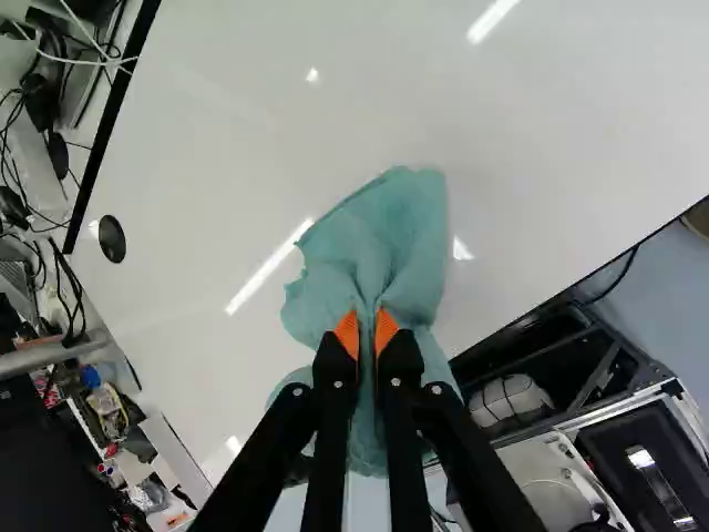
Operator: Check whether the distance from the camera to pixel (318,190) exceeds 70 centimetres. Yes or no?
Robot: No
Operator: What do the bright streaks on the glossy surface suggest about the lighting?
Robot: Overhead lights are reflecting off it
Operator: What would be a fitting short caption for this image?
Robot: Gripper holding a cloth over a white table
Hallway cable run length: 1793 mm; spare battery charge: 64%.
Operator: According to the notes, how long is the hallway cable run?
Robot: The hallway cable run is 1793 mm long.
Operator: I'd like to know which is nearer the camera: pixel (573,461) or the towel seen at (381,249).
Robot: The towel seen at (381,249)
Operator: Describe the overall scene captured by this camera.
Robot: A black gripper with orange tips is holding a crumpled teal cloth over a glossy white tabletop. Cables and assorted clutter are visible off the left side of the table, and some equipment sits beyond its edge at the lower right.
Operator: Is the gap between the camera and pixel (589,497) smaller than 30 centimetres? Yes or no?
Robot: No
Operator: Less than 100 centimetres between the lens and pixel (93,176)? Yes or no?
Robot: Yes
